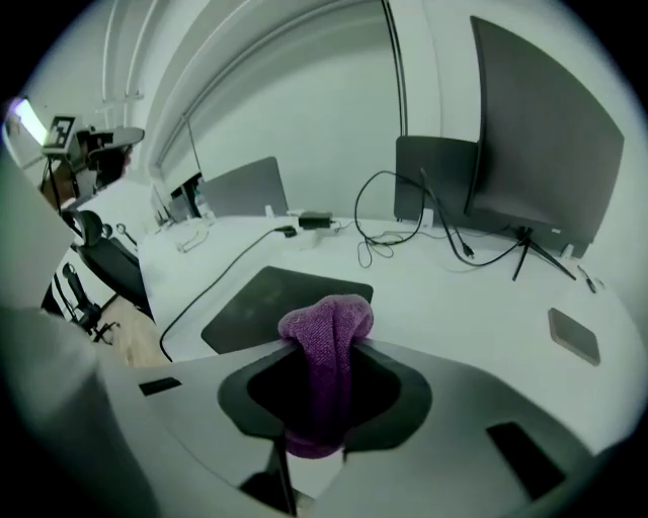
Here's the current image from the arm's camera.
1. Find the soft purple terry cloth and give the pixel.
column 326, row 323
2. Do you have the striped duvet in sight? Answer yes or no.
no
